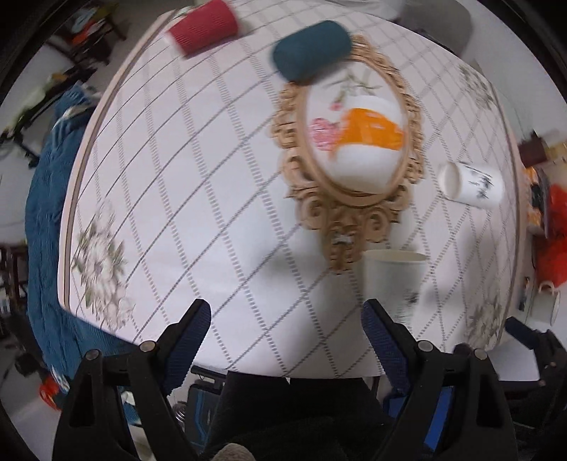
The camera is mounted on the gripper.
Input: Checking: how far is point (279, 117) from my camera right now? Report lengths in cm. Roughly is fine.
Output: About 25 cm.
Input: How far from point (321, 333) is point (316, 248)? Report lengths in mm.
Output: About 106 mm.
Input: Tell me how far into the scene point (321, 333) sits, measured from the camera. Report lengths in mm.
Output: About 250 mm.
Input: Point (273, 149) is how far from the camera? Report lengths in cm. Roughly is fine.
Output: About 25 cm.
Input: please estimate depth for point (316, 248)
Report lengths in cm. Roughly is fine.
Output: About 25 cm.
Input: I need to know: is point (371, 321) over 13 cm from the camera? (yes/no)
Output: No.
